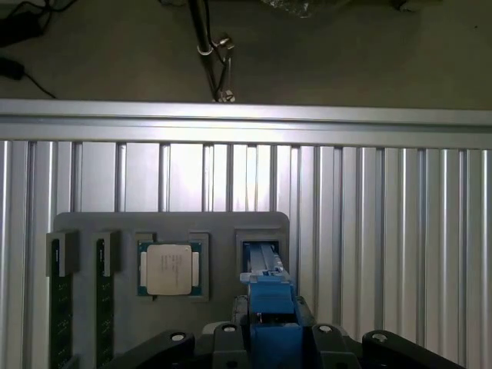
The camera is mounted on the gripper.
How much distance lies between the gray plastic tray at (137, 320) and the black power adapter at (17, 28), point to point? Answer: Around 1285 millimeters, point to point.
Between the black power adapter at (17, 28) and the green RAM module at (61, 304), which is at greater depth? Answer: The black power adapter is farther.
